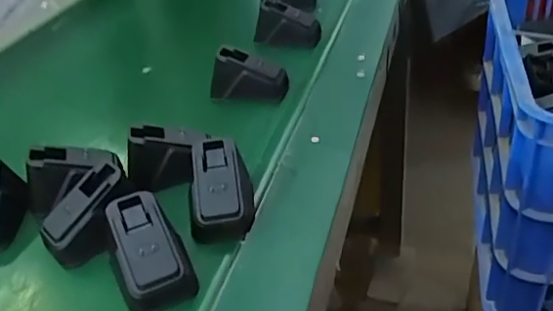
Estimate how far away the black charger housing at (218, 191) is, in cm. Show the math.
Edges: (219, 138), (223, 240)
True span ≈ 6.9 cm
Span in pixels = √((223 - 219)² + (240 - 138)²) = 102 px
Focal length ≈ 550 px
Depth = focal length × true span / span in pixels = 550 × 6.9 / 102 = 37.2 cm
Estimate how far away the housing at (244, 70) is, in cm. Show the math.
Edges: (211, 78), (288, 78)
True span ≈ 7.0 cm
Span in pixels = 288 - 211 = 77 px
Depth = focal length × true span / span in pixels = 550 × 7.0 / 77 = 50.0 cm
